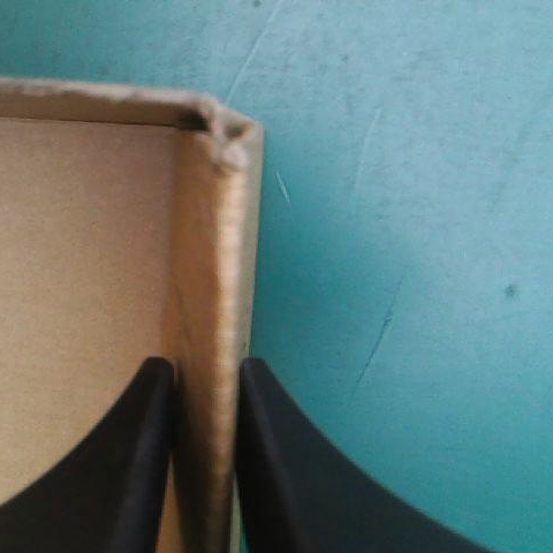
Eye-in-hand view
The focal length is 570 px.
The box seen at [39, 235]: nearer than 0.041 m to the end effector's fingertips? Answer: No.
